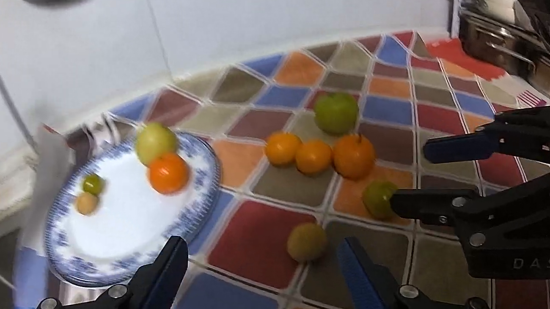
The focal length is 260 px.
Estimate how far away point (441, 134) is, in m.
0.259
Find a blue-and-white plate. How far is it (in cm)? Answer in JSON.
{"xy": [99, 248], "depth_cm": 20.5}
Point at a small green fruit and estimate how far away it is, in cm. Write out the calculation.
Pixel: (336, 111)
Edge pixels: (314, 113), (358, 113)
Size in the image = 358 − 314 = 44 px
True size ≈ 4.7 cm
Depth = focal length × true size / size in the image = 260 × 4.7 / 44 = 27.8 cm
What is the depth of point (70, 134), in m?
0.330
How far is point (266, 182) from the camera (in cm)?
24.3
